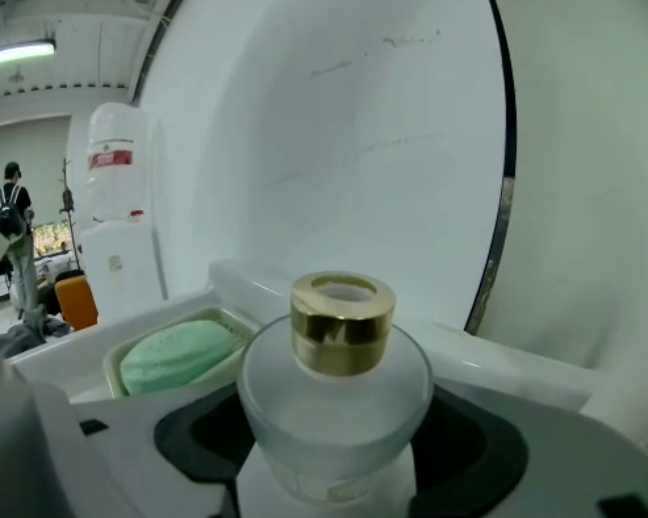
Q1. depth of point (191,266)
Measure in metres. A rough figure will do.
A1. 0.43

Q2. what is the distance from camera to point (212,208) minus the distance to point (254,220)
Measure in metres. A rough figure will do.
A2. 0.07

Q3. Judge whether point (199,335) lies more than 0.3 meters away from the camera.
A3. Nope

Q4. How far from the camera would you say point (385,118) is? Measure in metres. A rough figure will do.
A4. 0.12

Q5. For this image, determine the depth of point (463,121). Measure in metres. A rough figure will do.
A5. 0.09

